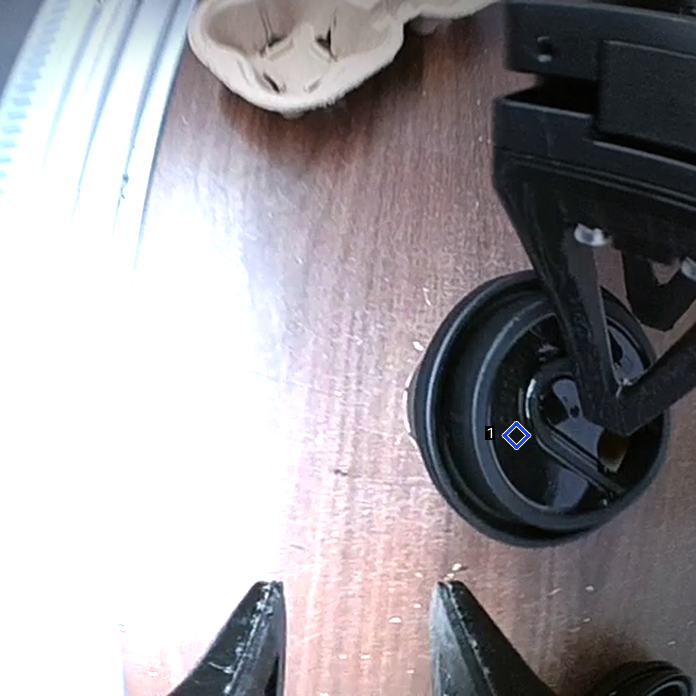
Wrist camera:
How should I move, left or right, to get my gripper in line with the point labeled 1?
right

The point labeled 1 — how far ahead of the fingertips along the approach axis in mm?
around 46 mm

